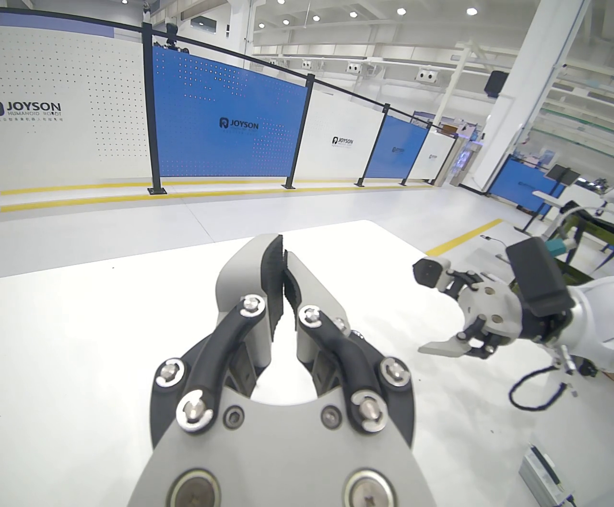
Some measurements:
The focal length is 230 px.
[request] How far is point (381,186) from where the picture was taken? Give it in m.
[reply] Approx. 3.79 meters.
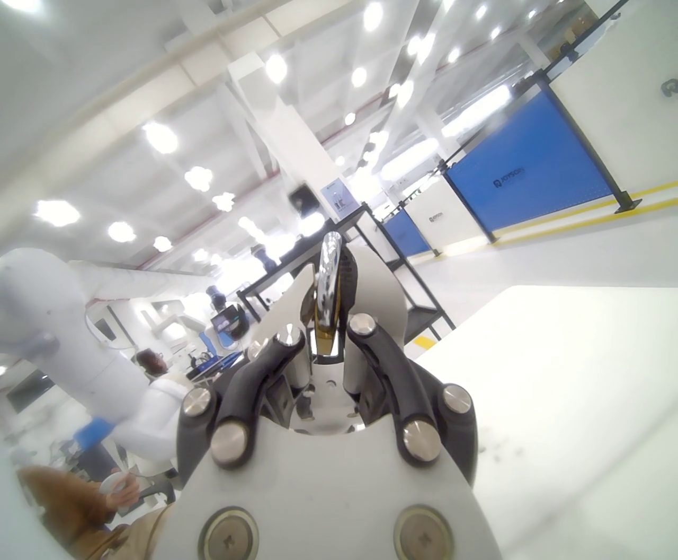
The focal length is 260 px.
[request] How far is point (412,69) from where the picture was taken? Give it in m.
[reply] Approx. 4.35 meters.
